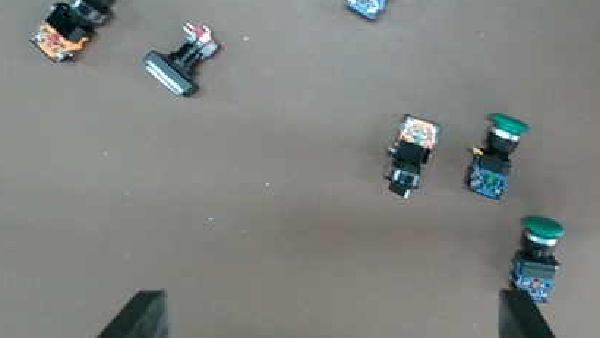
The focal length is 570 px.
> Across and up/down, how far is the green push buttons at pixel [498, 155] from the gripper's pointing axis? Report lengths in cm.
right 13.6cm, down 3.4cm
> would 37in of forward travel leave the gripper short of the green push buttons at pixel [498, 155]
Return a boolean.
false
